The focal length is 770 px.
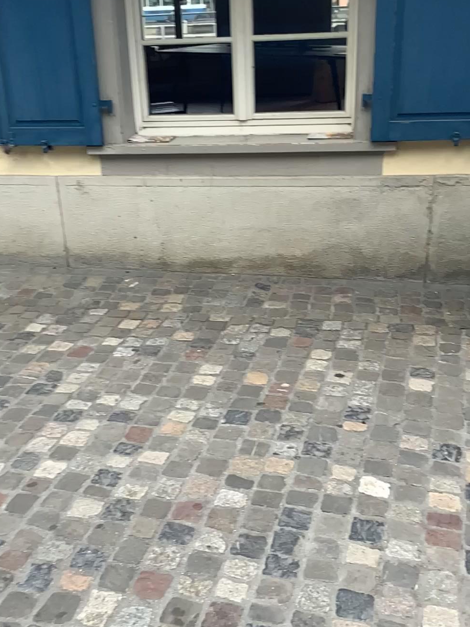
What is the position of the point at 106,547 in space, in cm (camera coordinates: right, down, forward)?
(-36, 65, 209)

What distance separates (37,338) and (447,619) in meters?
2.16

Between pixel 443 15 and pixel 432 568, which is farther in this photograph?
pixel 443 15

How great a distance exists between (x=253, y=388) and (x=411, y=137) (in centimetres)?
153

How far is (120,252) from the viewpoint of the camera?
416 cm

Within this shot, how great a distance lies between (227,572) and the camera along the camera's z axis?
200 centimetres

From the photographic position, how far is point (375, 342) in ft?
10.6

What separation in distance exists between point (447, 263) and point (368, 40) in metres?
1.14

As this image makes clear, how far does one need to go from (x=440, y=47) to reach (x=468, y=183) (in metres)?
0.64

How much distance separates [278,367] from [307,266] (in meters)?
1.05

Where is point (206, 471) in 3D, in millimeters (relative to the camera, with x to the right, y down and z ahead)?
(-91, 504, 2423)

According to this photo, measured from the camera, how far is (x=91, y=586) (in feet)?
6.39

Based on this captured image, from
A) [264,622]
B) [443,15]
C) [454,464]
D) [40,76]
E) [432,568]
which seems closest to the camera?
[264,622]

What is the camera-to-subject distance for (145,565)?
6.64ft

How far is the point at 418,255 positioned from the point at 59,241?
190cm

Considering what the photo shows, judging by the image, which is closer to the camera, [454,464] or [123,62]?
[454,464]

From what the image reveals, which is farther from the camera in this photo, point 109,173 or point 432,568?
point 109,173

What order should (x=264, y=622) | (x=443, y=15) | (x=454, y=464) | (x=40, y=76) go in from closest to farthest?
(x=264, y=622), (x=454, y=464), (x=443, y=15), (x=40, y=76)

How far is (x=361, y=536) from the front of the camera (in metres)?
2.11

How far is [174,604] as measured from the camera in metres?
1.89

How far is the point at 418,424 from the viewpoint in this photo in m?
2.64

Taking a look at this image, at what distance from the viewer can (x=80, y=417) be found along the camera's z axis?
2735 millimetres

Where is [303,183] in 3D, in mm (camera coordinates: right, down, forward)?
(338, -639, 3815)
